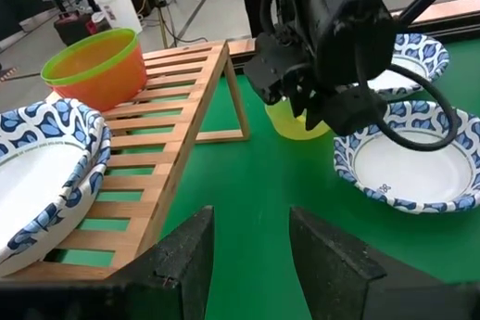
The white bowl located at column 5, row 175 is where the small orange bowl located at column 95, row 71 has to end up. Which way does it move, left or right?
A: left
B: right
Answer: A: left
Say whether the white bowl located at column 5, row 175 appears up or down from the small orange bowl located at column 95, row 71 in the image.
A: up
B: down
Answer: B: down
Would a 280mm forward shift leave the gripper's fingertips beyond the small orange bowl located at column 95, row 71?
A: Yes
B: No
Answer: A: Yes
